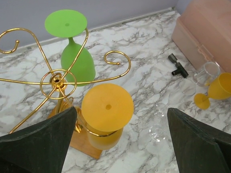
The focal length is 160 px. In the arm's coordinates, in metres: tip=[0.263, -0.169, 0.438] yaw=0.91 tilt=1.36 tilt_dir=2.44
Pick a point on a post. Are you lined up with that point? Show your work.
Post: at (56, 80)
Going straight down, the gripper lands at: (115, 130)
Offset right in the image ≈ -0.097 m
Offset up in the image ≈ 0.083 m
Image right, in the arm's axes = (cos(yaw), sin(yaw)) = (cos(0.91), sin(0.91)) = (0.614, 0.790)
Image up, in the arm's axes = (-sin(yaw), cos(yaw)) = (-0.790, 0.614)
Move = offset right × image right + offset up × image up = -0.097 × (0.614, 0.790) + 0.083 × (-0.790, 0.614) = (-0.125, -0.026) m
Goal = tip + move = (0.263, -0.169) + (-0.125, -0.026) = (0.138, -0.195) m
Length of the move = √((-0.125)² + (-0.026)²) = 0.128 m
Lined up (within 0.02 m)? 0.128 ≥ 0.02, so no
